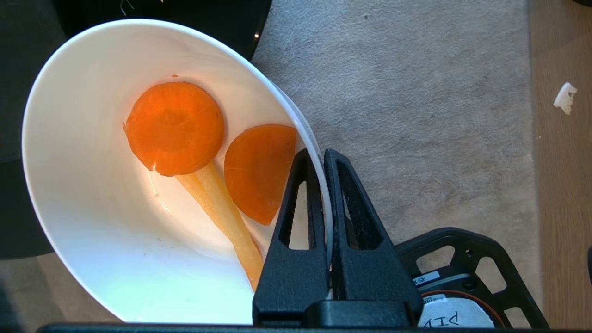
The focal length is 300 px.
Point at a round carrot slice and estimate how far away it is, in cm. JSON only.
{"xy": [173, 126], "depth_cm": 12.8}
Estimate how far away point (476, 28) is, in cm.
67.4
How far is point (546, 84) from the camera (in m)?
0.692
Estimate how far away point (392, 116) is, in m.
0.739
